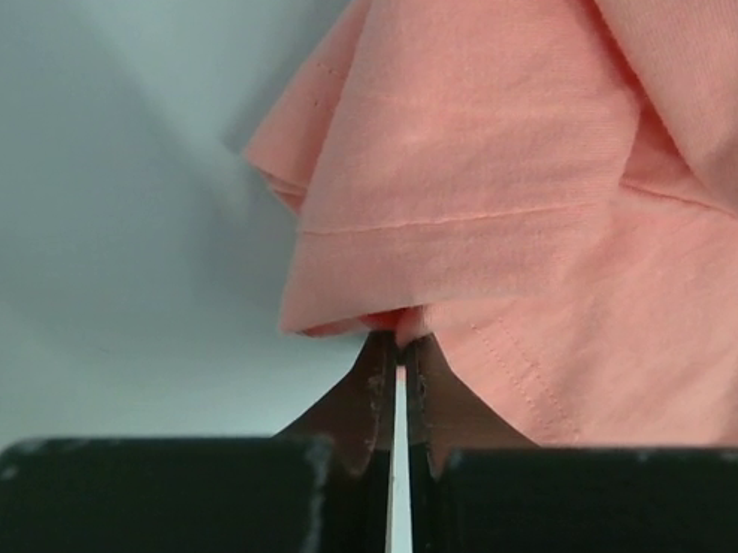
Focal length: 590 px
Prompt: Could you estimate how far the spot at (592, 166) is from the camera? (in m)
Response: Roughly 0.120 m from the viewpoint.

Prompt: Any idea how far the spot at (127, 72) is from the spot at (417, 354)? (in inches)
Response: Roughly 3.2 in in a straight line.

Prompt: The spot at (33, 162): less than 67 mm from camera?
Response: no

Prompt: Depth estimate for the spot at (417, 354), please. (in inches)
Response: Around 4.7 in.

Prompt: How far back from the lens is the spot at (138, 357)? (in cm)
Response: Maybe 14.8 cm.

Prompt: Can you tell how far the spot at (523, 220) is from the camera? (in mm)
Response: Somewhere near 120 mm.

